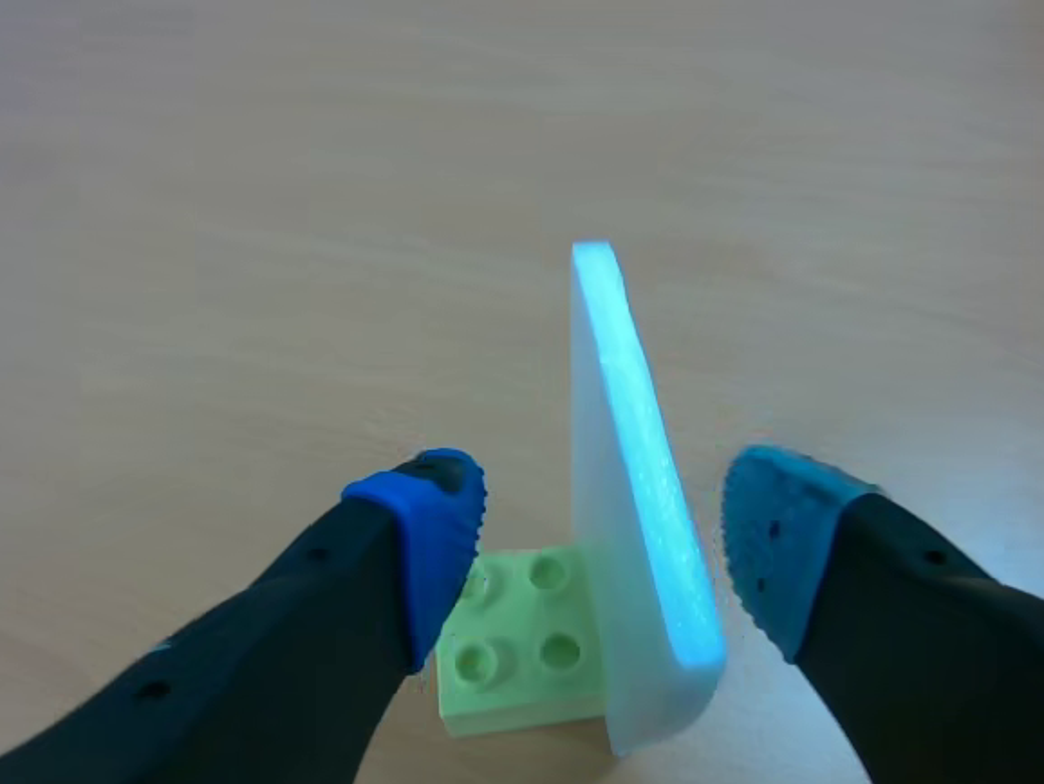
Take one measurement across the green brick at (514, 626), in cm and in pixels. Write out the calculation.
Physical span ≈ 4.0 cm
Edge pixels: (508, 551), (524, 727)
Apparent span = √((524 − 508)² + (727 − 551)²) = 177 px
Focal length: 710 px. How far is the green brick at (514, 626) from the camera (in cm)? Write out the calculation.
Distance from the camera = focal length × physical span ÷ apparent span = 710 × 4.0 ÷ 177 = 16.0 cm
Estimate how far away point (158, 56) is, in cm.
32.5
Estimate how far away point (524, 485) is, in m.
0.199
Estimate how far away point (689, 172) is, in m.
0.270
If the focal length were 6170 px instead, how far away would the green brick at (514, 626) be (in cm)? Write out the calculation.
Distance from the camera = focal length × physical span ÷ apparent span = 6170 × 4.0 ÷ 177 = 139.4 cm
